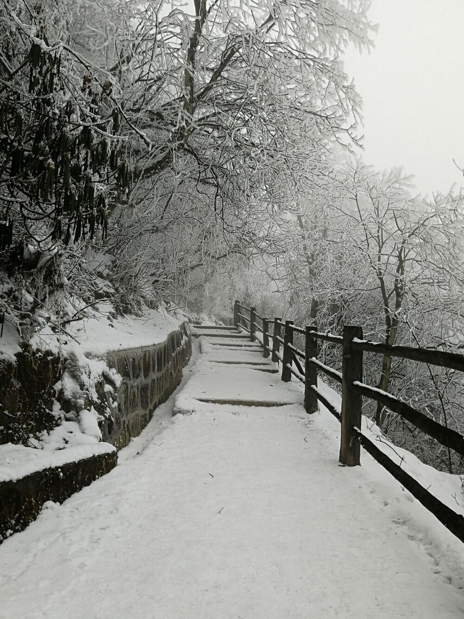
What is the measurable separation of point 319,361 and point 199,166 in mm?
2962

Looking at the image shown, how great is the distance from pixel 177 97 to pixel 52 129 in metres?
2.75

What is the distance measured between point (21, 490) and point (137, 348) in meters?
2.55

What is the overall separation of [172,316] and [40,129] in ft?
23.3

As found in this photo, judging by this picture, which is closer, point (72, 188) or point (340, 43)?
point (72, 188)

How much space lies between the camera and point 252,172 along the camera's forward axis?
16.6ft

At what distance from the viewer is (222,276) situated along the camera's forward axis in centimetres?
1146

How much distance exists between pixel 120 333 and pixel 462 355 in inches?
153

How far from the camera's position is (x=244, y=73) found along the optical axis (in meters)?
4.59

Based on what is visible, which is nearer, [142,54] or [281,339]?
[142,54]

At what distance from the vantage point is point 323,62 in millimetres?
4805

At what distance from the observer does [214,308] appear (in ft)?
53.1

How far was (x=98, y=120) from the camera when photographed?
279 centimetres

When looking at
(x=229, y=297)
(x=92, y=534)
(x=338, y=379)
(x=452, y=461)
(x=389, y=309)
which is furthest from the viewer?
(x=229, y=297)

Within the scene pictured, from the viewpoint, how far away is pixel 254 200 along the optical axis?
24.6 feet

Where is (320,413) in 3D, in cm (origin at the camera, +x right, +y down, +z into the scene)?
(114, 133, 493)

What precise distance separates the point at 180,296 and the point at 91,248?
4911 millimetres

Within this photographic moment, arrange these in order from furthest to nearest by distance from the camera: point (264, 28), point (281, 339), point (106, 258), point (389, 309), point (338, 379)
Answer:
point (389, 309), point (281, 339), point (106, 258), point (264, 28), point (338, 379)

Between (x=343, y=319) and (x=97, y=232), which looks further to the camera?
(x=343, y=319)

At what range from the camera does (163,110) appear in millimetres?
4973

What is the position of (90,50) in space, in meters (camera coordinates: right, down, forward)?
(-1.85, -3.37, 4.99)

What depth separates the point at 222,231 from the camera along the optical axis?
751cm

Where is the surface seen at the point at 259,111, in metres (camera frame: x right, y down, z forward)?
(0.33, -2.36, 4.56)
